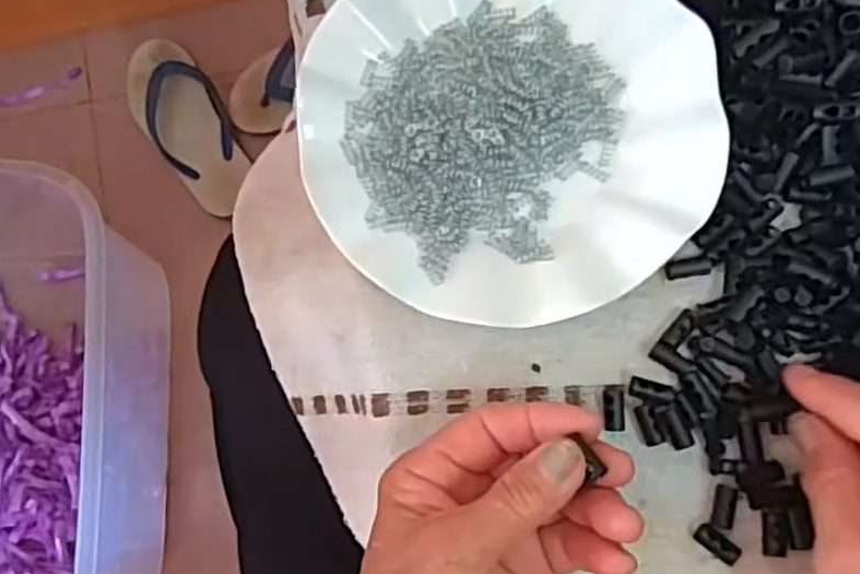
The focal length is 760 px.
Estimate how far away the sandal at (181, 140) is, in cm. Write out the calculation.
Edges: (134, 51), (239, 191)
True size ≈ 20.8 cm
Size in the image = √((239 - 134)² + (191 - 51)²) = 175 px
Distance from the camera = focal length × true size / size in the image = 760 × 20.8 / 175 = 90.3 cm
